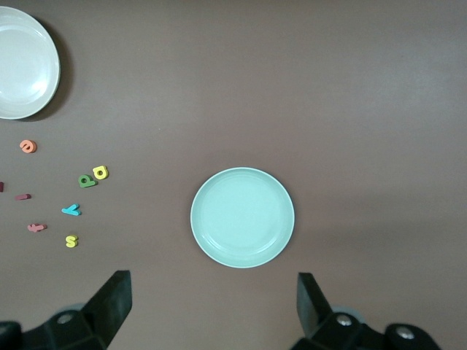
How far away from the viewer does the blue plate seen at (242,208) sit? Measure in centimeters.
55.5 centimeters

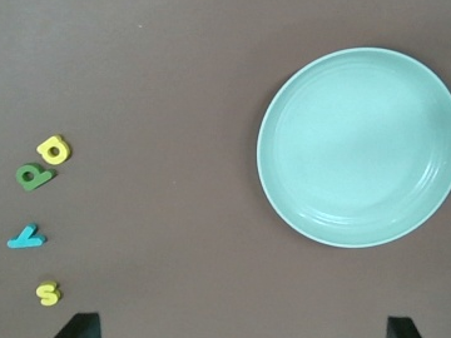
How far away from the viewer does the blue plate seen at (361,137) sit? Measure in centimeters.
47.6 centimeters

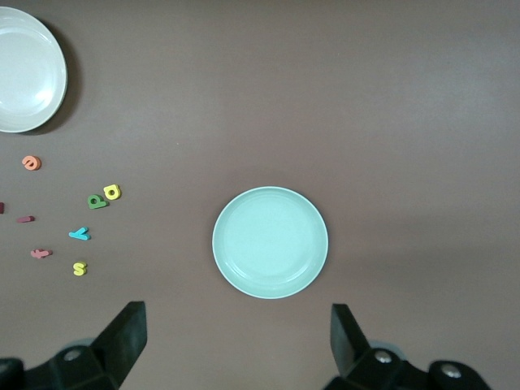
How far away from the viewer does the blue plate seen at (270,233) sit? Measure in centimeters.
55.5 centimeters

